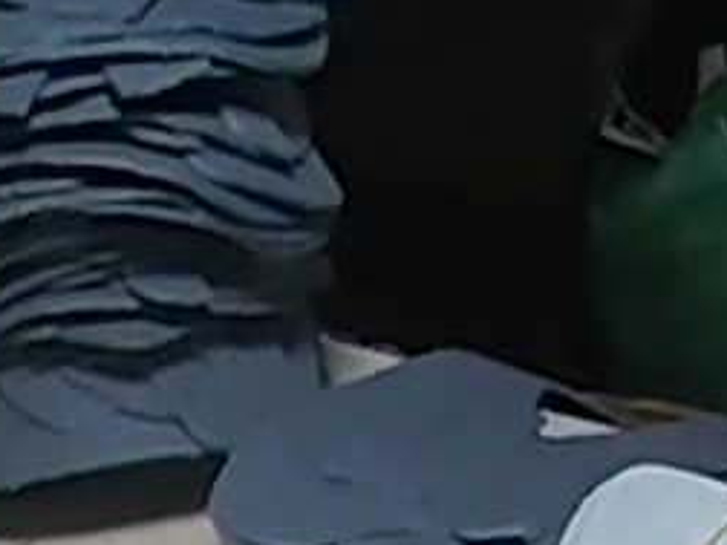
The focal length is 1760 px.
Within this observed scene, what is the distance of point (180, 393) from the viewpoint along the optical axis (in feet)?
2.117

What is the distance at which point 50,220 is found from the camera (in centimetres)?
61.1

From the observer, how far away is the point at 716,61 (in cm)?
195.7

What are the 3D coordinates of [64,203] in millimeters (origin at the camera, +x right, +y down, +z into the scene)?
(-97, -22, 596)

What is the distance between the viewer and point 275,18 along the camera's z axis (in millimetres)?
627

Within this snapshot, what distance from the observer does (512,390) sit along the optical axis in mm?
728

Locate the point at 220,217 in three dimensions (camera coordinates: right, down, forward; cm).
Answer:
(-4.8, -1.8, 60.7)

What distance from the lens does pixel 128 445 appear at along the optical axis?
0.646 m

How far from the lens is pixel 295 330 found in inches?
27.81

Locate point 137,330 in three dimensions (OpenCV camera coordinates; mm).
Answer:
(-80, 21, 641)

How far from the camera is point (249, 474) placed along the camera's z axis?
62.7 centimetres

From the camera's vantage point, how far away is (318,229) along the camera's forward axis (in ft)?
2.101
